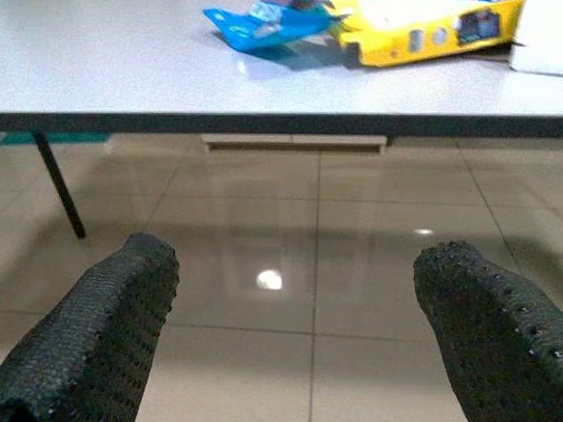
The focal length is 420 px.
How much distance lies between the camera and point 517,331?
6.7 cm

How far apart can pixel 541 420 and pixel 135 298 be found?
0.068m

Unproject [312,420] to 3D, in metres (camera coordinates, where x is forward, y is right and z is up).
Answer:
(0.817, 0.061, -0.414)

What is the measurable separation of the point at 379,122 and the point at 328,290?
0.790m

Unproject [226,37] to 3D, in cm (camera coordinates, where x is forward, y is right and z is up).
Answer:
(44.1, -5.8, 18.2)

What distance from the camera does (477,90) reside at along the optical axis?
34.3cm

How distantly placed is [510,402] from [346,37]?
0.358 metres

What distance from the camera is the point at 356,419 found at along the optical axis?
0.817m

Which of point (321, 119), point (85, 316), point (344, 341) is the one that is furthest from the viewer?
point (344, 341)

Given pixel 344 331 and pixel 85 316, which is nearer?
pixel 85 316

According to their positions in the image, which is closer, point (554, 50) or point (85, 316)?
point (85, 316)

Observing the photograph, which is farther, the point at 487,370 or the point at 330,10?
the point at 330,10

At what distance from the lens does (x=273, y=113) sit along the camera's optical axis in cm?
32.9

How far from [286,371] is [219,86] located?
701 millimetres

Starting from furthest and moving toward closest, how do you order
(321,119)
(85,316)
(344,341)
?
(344,341) > (321,119) > (85,316)

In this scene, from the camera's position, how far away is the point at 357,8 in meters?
0.391

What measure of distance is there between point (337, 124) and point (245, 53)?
0.520 feet

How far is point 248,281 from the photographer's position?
1.098 metres

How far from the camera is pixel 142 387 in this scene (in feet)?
0.259

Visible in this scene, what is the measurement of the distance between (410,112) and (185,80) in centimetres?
20.2

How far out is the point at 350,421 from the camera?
0.814 metres

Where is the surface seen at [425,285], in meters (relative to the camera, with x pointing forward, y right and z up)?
(0.101, 0.035, -0.018)

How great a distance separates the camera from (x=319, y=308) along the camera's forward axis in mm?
1025
